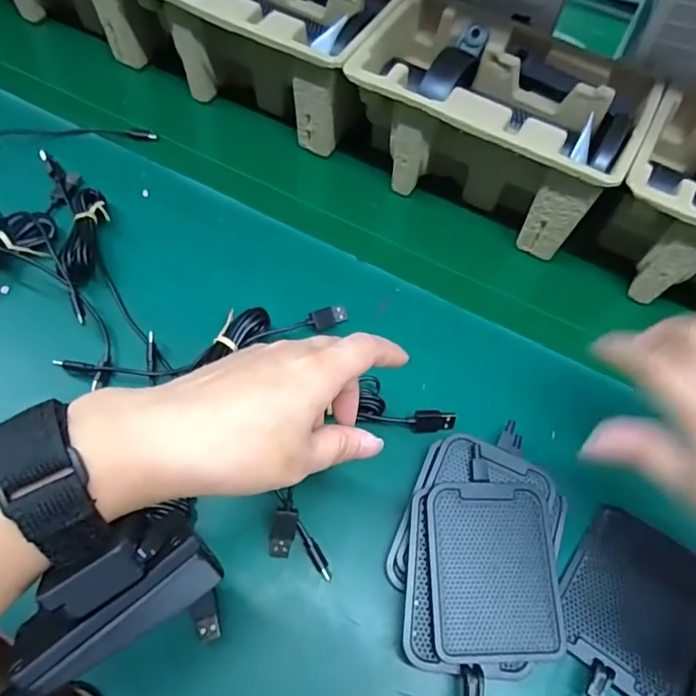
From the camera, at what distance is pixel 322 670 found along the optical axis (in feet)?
1.050

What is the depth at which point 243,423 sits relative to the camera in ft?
0.696

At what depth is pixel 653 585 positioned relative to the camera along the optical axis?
0.348m

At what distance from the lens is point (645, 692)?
0.317 m

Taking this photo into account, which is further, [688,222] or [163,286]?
[163,286]

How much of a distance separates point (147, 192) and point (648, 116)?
413 millimetres

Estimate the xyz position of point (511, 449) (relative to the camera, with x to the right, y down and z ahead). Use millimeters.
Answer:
(114, 71, 385)

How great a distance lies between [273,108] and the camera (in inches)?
21.22

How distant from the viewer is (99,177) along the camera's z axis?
48.2 centimetres

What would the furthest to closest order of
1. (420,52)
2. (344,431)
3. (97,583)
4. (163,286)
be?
(420,52)
(163,286)
(344,431)
(97,583)

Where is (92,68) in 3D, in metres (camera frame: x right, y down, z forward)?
(-0.282, -0.309, 0.602)

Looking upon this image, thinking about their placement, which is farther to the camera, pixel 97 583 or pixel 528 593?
pixel 528 593

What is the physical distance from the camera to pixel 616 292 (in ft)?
1.589

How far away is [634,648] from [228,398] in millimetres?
295

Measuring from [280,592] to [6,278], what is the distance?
32.1cm

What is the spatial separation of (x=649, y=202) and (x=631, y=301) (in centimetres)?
11.6

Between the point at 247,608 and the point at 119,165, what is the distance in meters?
0.386

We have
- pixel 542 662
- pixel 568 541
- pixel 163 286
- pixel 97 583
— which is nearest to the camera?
pixel 97 583

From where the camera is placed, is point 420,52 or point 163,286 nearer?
point 163,286

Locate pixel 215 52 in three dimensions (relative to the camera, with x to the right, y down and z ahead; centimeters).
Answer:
(-12.3, -27.3, 50.5)

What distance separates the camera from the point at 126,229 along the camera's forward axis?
46.2 centimetres

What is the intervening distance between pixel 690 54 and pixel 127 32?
514 mm

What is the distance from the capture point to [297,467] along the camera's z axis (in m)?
0.231
